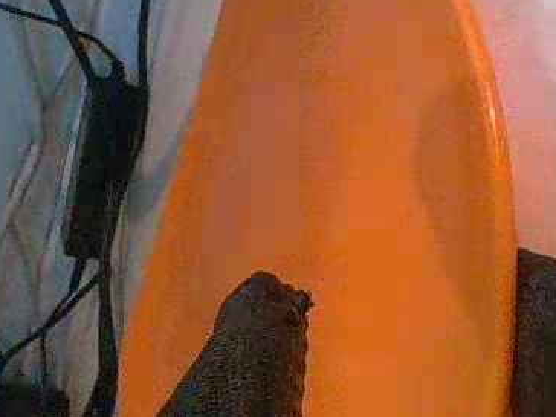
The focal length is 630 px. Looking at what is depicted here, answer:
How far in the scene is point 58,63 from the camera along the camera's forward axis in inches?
18.81

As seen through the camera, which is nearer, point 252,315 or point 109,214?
point 252,315

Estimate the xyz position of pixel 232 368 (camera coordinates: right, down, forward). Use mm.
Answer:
(-5, 19, 73)

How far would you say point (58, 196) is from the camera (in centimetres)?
51.5

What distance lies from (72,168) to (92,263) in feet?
0.245

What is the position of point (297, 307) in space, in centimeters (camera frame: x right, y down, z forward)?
(0.3, 1.5, 9.2)

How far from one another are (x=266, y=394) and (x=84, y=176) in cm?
41.7

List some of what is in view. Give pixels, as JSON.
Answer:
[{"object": "plate", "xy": [349, 191]}]

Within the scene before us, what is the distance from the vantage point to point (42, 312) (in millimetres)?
543

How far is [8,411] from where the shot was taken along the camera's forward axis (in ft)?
1.652

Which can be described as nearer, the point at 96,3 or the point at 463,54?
the point at 463,54

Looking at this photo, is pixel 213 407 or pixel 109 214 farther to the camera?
pixel 109 214

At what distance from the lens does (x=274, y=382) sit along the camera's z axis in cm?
7.4

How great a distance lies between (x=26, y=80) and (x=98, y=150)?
0.076m

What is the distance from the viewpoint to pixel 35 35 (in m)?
0.466

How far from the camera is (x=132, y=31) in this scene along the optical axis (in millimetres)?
477

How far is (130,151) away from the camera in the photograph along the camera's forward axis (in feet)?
1.480

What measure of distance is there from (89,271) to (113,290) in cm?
8.5
